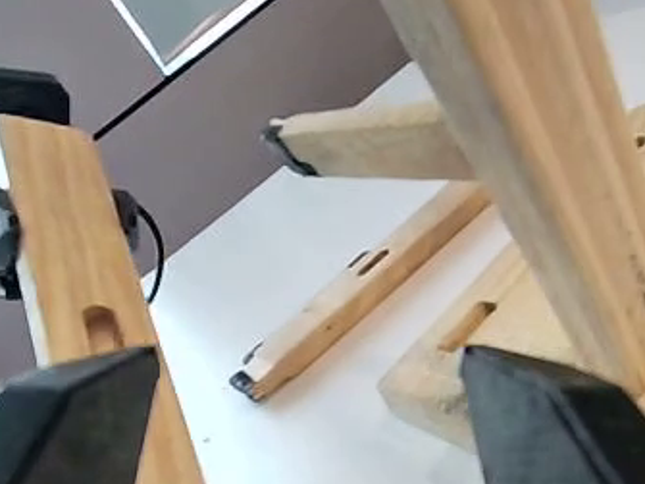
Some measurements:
Is the surface at [362, 288] less than 290 millimetres out from the lens?
Options: No | Yes
No
how far is it the surface at [422, 135] to the surface at [490, 151]
Options: 21 millimetres | 41 millimetres | 11 millimetres | 6 millimetres
41 millimetres
What is the true 3D distance from the surface at [58, 95] to the surface at [362, 288]?
Options: 223 millimetres | 431 millimetres
223 millimetres
How much depth separates the surface at [615, 161] from the surface at [422, 135]?
Options: 55 millimetres | 28 millimetres
28 millimetres
The surface at [58, 95] closer than 200 millimetres to the lens?
Options: Yes | No
No
